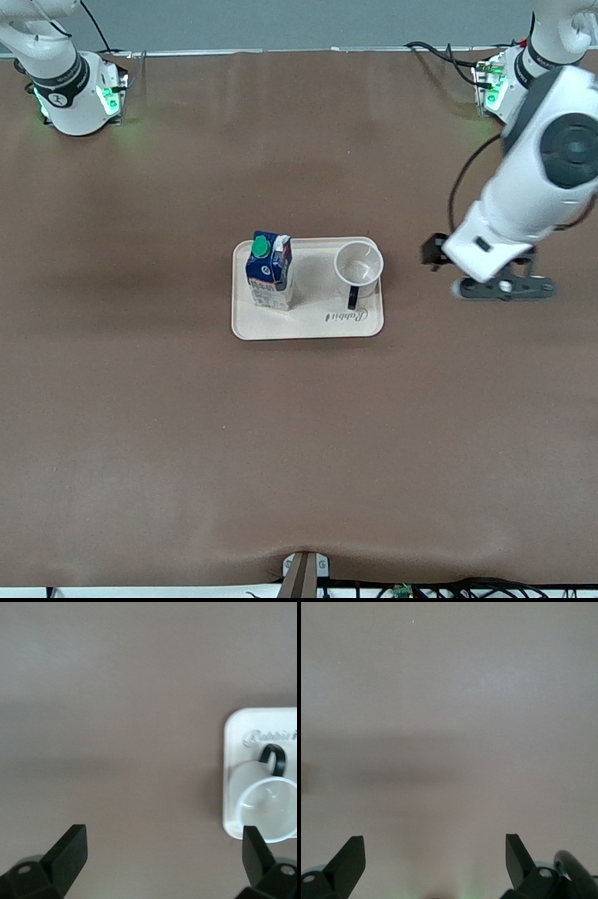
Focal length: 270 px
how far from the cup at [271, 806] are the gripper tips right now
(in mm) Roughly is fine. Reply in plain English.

Straight-line range from the fingertips to the cup at [271, 806]: 312 mm.

